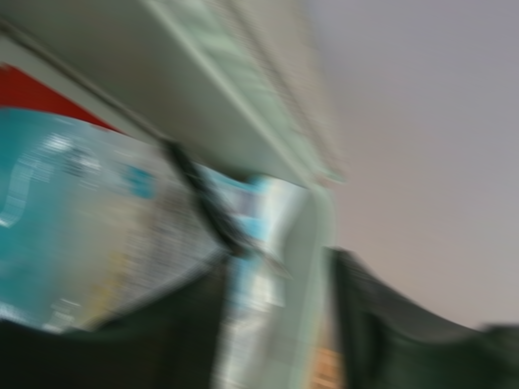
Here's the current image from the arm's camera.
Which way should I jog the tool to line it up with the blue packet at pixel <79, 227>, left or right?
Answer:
Left
